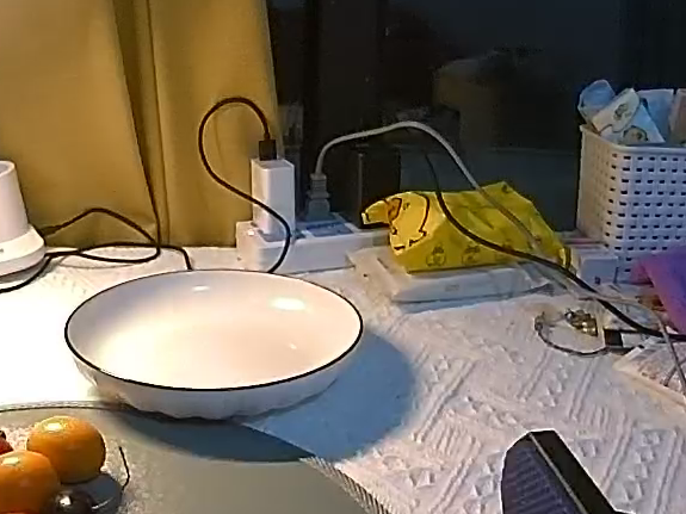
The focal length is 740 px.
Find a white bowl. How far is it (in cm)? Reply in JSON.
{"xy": [212, 340], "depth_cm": 46.7}
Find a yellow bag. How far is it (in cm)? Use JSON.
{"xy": [425, 243], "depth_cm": 51.7}
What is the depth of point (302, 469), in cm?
33.9
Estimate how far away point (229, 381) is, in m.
0.419
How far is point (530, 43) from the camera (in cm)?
69.1
